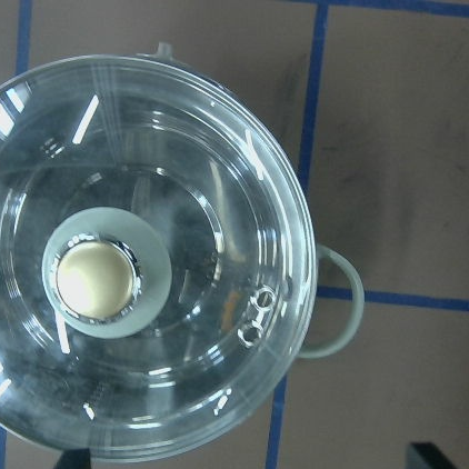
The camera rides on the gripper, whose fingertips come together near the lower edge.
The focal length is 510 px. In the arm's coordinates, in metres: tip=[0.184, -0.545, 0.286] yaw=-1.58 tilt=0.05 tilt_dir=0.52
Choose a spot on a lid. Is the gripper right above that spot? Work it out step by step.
Lid: at (116, 269)
Where the gripper would land: (233, 344)
Error right in the picture ≈ -0.057 m
Error up in the picture ≈ 0.054 m
Picture right, in the arm's axes = (cos(yaw), sin(yaw)) = (cos(-1.58), sin(-1.58)) = (-0.009, -1.000)
Picture up, in the arm's axes = (-sin(yaw), cos(yaw)) = (1.000, -0.009)
Move = error right × picture right + error up × picture up = -0.057 × (-0.009, -1.000) + 0.054 × (1.000, -0.009) = (0.055, 0.057) m
Goal = tip + move = (0.184, -0.545) + (0.055, 0.057) = (0.239, -0.488) m
Length of the move = √(0.055² + 0.057²) = 0.079 m
Lined up (within 0.02 m)? 0.079 ≥ 0.02, so no
